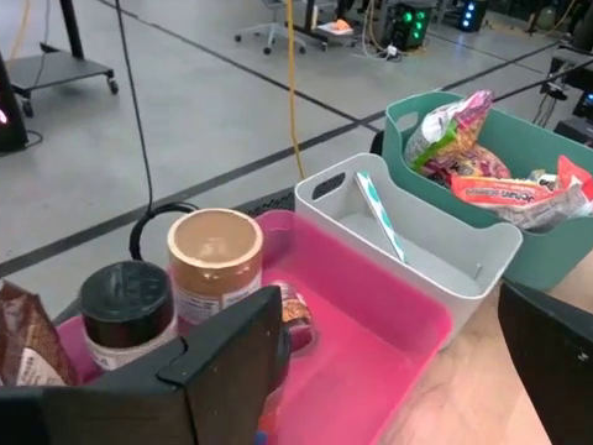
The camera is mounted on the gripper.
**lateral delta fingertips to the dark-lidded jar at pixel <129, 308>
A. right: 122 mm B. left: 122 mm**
B

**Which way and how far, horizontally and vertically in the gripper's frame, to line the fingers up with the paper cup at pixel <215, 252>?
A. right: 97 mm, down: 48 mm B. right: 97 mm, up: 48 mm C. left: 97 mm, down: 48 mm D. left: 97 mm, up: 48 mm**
C

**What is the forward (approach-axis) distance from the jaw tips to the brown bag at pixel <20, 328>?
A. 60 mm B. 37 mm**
A

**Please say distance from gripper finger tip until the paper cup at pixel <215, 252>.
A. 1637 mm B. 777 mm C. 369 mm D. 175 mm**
D

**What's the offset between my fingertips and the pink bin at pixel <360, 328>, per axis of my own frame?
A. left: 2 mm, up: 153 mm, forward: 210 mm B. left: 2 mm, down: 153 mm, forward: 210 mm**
B

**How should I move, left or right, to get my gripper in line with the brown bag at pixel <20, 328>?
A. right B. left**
B

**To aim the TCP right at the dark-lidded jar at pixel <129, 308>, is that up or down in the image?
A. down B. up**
A

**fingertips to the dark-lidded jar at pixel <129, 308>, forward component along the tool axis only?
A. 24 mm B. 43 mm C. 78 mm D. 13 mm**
C

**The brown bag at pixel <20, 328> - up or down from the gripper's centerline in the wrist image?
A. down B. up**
A

